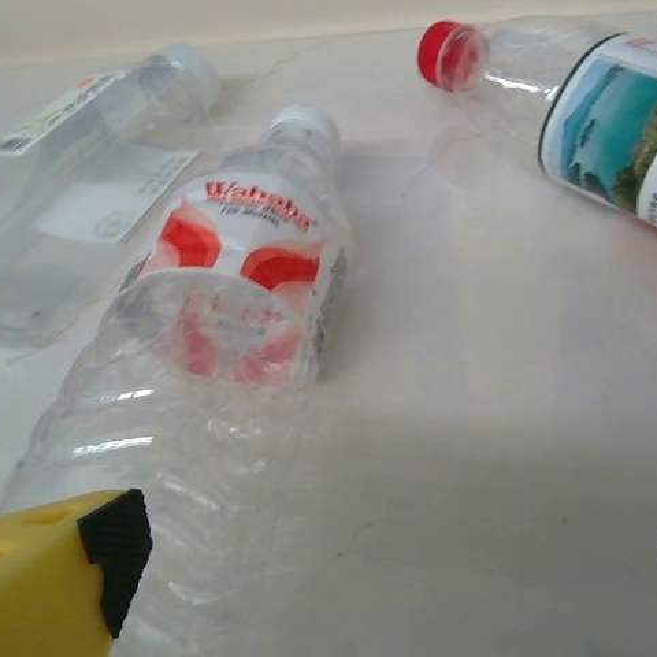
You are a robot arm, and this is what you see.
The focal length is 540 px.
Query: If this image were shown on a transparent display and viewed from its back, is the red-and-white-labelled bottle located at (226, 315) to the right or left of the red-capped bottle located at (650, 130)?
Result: right
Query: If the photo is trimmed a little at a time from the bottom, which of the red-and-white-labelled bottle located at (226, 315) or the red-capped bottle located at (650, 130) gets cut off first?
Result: the red-and-white-labelled bottle
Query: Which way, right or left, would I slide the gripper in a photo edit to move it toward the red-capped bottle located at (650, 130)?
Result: right
